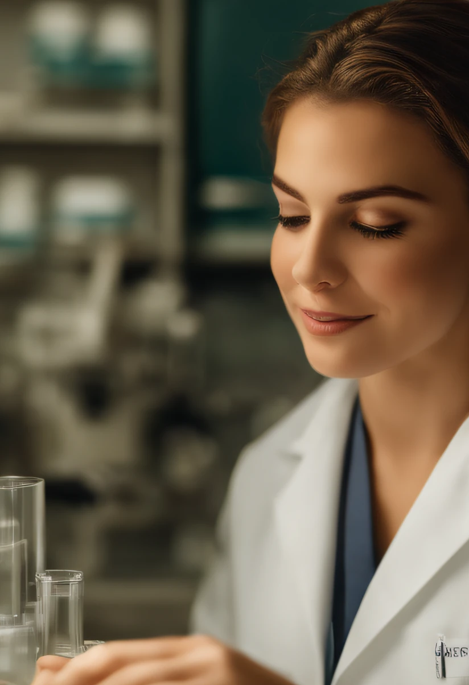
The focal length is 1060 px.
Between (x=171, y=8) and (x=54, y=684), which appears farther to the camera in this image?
(x=171, y=8)

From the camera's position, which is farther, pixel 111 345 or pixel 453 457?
pixel 111 345

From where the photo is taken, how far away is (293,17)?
2359 millimetres

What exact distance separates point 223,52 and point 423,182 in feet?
5.40

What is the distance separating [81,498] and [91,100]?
1001 mm

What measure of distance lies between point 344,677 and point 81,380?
149cm

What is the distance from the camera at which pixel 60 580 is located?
2.23 ft

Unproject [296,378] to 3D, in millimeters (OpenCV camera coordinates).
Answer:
(146, 85, 2493)

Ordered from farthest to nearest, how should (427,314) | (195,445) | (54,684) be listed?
(195,445) > (427,314) > (54,684)

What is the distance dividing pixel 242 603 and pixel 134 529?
1.27m

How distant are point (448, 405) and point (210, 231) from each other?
1.50m

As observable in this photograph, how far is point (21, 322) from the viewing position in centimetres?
247

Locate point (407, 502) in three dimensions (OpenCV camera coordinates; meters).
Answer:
(0.17, 0.16, 1.03)

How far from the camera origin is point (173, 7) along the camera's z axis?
7.89 ft

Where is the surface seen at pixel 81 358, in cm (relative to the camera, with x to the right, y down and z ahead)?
(-33, 3, 236)

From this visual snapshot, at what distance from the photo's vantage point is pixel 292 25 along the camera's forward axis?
236cm

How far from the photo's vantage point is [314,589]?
3.30 ft

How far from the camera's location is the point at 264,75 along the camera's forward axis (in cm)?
228

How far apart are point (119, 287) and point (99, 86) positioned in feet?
1.53

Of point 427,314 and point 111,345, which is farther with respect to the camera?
point 111,345

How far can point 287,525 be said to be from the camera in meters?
1.08

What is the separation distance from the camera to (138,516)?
7.61 ft

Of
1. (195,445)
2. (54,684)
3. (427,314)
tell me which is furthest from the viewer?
(195,445)
